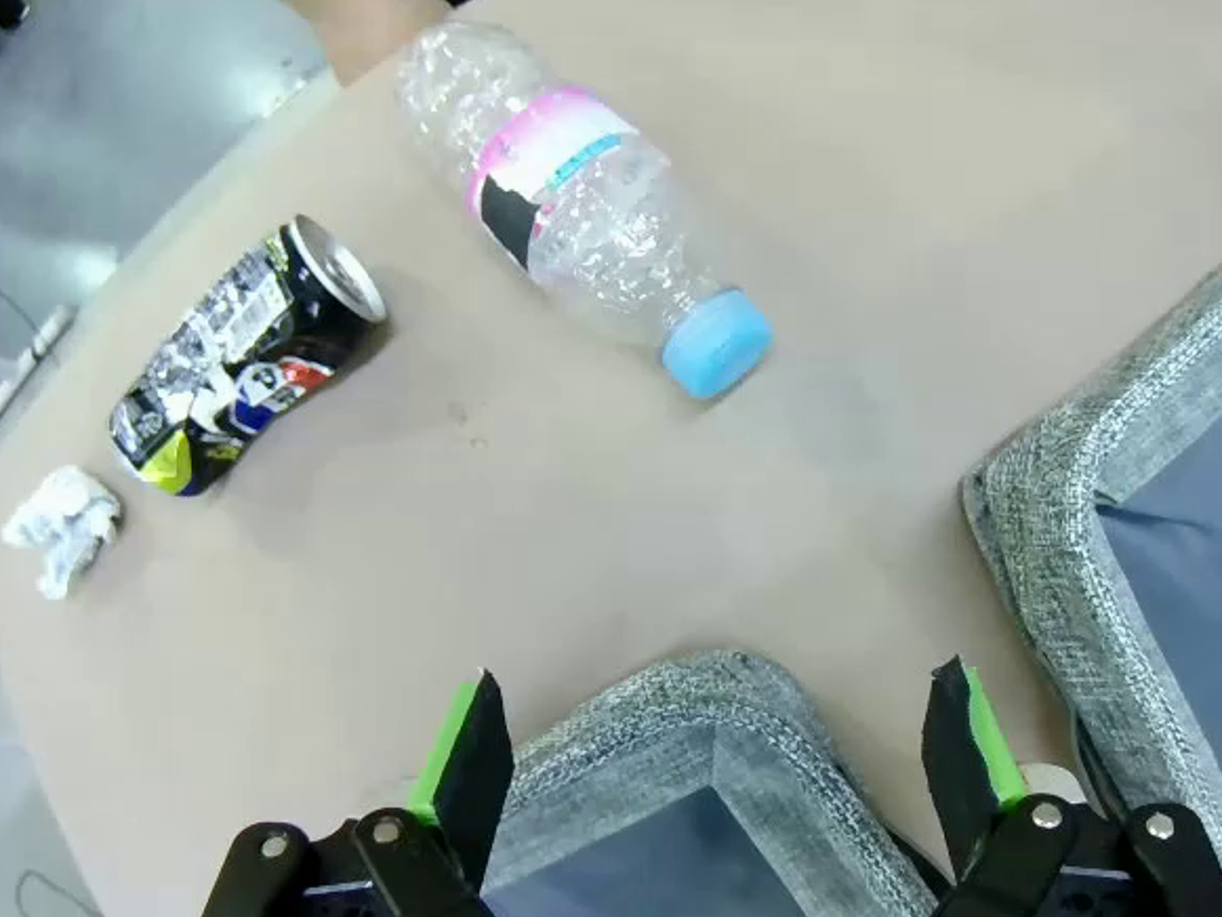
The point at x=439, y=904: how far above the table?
16.2 centimetres
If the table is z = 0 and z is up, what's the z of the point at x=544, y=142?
5.0 centimetres
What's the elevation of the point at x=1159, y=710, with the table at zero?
8.5 centimetres
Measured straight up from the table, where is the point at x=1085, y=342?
0.0 centimetres
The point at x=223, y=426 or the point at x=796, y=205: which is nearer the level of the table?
the point at x=796, y=205
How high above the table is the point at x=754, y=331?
3.3 centimetres
